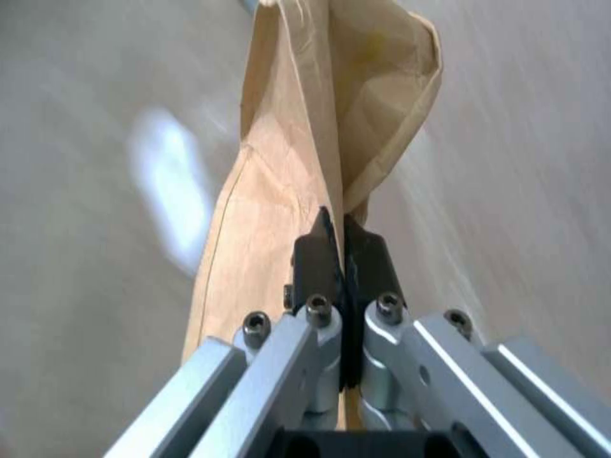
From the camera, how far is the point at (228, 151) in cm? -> 52.4 centimeters
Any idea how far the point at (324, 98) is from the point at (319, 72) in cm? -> 0.8 centimeters
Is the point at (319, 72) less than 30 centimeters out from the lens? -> yep
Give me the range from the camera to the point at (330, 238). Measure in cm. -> 12.3 centimeters
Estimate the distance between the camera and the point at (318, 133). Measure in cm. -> 12.7 centimeters
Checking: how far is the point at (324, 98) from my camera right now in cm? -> 12.8 centimeters
